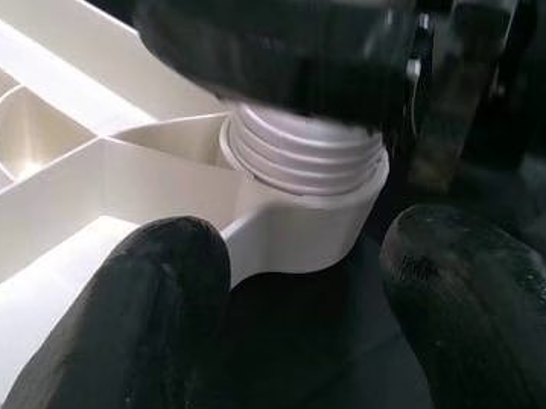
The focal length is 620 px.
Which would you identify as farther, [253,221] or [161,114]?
[161,114]

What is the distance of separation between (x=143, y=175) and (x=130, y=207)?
0.01m

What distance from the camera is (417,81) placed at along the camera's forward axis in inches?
4.48

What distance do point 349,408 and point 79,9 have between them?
0.518 ft

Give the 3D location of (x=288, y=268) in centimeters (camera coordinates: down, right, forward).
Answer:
(1.9, 0.5, 18.7)

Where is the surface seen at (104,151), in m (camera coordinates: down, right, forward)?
(-0.015, -0.048, 0.174)

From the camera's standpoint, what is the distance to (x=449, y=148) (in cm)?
11.8

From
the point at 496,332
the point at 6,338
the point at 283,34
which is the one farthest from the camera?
the point at 6,338

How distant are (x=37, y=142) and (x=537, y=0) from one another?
0.14 m

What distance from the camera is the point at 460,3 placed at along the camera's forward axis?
10.8cm

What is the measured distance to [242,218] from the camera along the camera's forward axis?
0.16 metres

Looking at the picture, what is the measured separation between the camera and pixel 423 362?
0.09 meters

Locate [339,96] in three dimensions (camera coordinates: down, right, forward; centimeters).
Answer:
(-2.1, 1.3, 11.8)

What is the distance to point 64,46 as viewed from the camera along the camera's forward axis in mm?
223

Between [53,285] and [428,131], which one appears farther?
[53,285]

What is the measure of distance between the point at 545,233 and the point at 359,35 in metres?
0.16

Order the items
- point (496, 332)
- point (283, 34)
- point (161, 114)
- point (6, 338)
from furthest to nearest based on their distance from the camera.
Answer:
point (161, 114) > point (6, 338) > point (283, 34) > point (496, 332)

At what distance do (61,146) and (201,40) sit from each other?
8.5cm

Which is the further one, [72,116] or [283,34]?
[72,116]

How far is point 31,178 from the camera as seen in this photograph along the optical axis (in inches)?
6.30

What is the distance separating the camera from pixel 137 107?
0.704ft

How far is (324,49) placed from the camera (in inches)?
4.47
